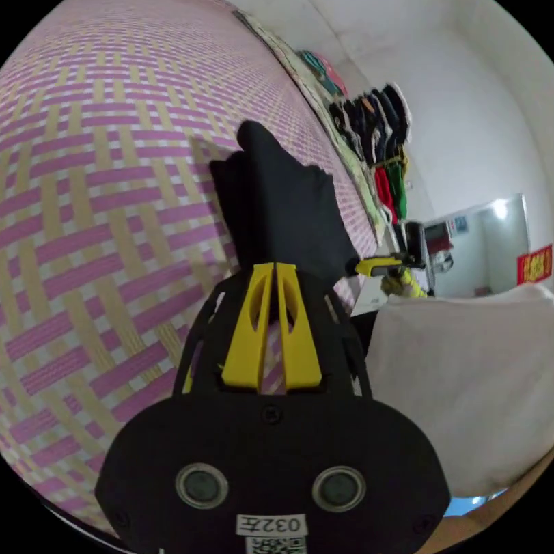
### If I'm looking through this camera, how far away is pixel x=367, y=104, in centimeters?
~83.5 centimeters

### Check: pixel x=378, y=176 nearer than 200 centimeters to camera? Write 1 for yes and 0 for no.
1

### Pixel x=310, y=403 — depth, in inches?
~2.0 inches

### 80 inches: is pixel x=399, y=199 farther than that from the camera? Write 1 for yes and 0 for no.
0

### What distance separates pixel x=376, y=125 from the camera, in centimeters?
~89.9 centimeters

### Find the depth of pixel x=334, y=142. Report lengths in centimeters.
~92.0 centimeters

